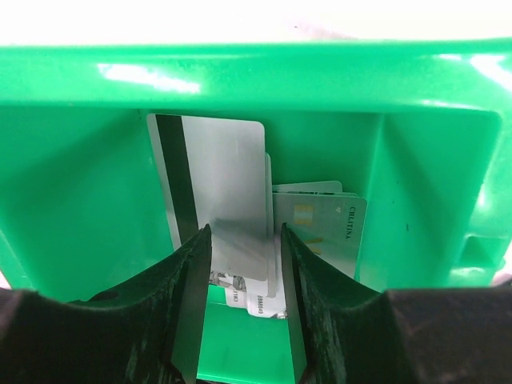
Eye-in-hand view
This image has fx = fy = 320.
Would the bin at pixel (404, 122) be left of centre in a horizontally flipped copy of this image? yes
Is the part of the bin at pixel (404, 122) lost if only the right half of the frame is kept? no
